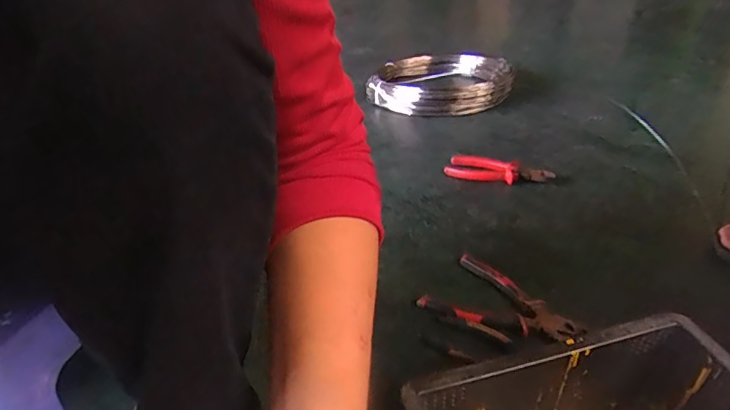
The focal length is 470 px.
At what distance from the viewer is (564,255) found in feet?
2.18

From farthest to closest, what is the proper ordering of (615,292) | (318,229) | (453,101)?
(453,101) > (615,292) > (318,229)

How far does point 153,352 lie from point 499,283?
0.44m

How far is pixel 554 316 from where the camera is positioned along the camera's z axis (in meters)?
0.54

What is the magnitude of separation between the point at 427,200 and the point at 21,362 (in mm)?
601

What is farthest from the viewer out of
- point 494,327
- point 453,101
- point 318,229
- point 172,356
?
point 453,101

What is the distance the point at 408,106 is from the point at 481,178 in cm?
35.6

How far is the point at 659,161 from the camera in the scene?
862mm

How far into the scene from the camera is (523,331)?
53.0 centimetres

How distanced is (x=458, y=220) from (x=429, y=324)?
237mm

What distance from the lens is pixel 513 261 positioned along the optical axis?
69.6 cm

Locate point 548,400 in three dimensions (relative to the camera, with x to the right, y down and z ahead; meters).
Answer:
(0.153, 0.164, 0.391)

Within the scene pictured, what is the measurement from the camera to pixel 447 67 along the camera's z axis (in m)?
1.34

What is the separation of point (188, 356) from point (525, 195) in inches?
26.12

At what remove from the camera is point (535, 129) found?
1004 millimetres

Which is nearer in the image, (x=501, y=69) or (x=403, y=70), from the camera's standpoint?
(x=501, y=69)

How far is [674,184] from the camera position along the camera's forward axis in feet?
2.63

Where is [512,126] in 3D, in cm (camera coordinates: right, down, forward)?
(32.7, -17.4, 103.1)

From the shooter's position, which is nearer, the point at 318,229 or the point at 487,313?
the point at 318,229

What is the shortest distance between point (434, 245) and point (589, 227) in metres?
0.24

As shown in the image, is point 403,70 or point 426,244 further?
point 403,70

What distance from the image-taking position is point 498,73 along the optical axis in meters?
1.16

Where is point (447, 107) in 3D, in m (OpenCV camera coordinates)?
(0.193, -0.229, 1.098)
